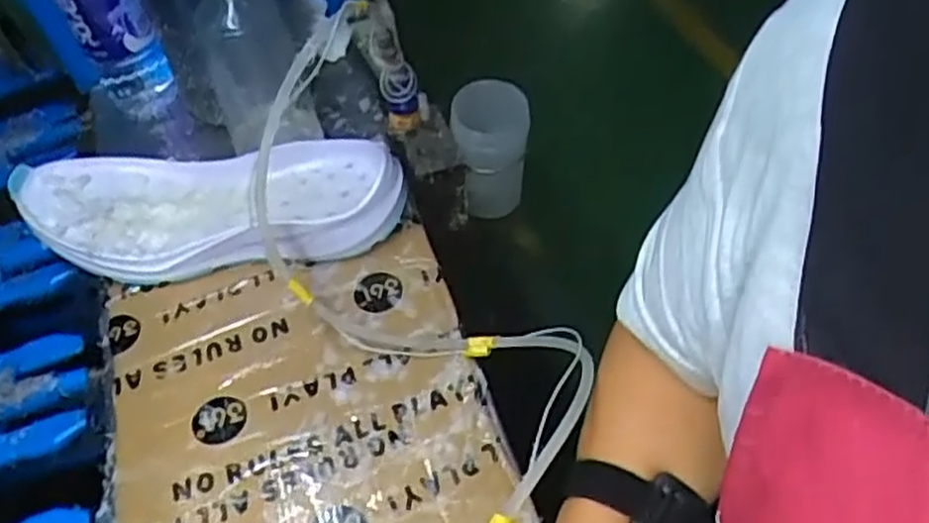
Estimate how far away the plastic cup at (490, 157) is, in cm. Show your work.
Endpoints: (490, 79), (490, 219)
Real size ≈ 14.2 cm
Apparent size = 219 - 79 = 140 px
Focal length ≈ 770 px
Depth = focal length * real size / apparent size = 770 * 14.2 / 140 = 78.1 cm
